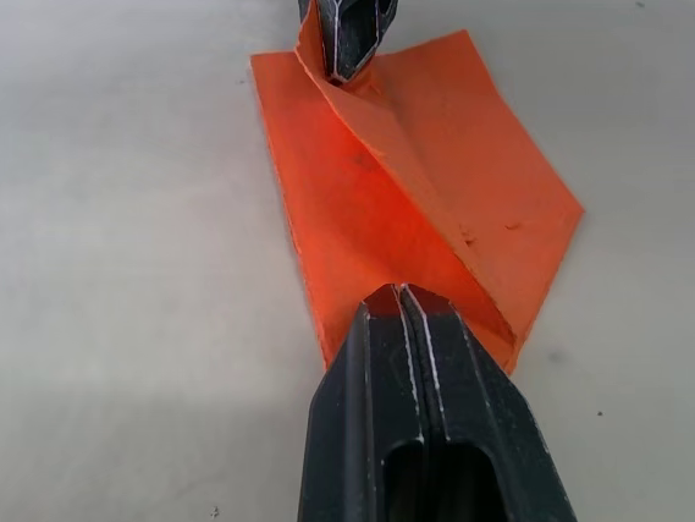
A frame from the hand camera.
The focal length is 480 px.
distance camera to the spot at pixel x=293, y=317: 10.5 cm
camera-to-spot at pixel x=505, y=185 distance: 12.4 cm
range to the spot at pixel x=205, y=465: 9.0 cm
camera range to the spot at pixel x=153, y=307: 10.8 cm
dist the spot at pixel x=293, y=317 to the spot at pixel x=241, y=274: 1.7 cm
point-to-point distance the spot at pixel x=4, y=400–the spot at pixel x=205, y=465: 4.5 cm
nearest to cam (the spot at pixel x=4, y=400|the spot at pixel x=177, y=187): the spot at pixel x=4, y=400
